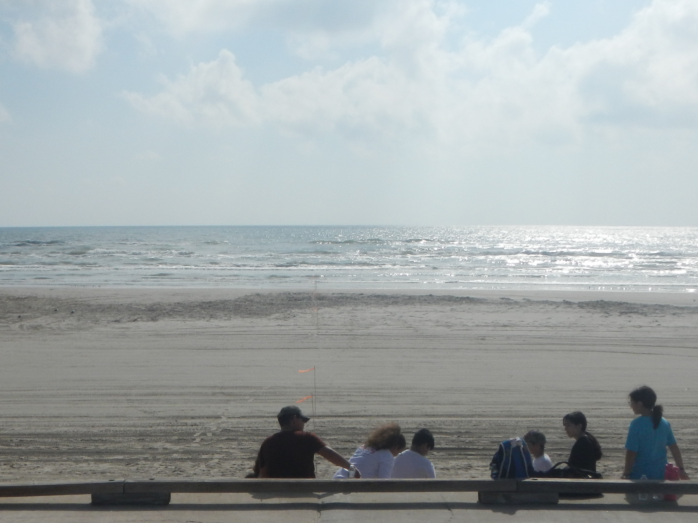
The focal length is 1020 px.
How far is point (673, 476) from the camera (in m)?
8.39
